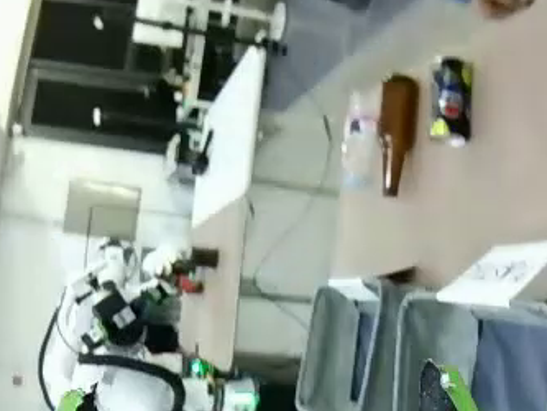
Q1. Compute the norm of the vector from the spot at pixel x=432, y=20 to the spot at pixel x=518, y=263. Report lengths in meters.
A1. 2.4 m

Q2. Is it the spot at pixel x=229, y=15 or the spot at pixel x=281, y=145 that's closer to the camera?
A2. the spot at pixel x=281, y=145

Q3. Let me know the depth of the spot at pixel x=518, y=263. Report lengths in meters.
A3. 0.6 m

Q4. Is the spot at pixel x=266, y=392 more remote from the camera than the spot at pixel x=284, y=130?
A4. no

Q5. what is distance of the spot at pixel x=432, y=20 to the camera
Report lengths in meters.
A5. 2.7 m

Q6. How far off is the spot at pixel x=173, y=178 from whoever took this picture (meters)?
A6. 6.0 m

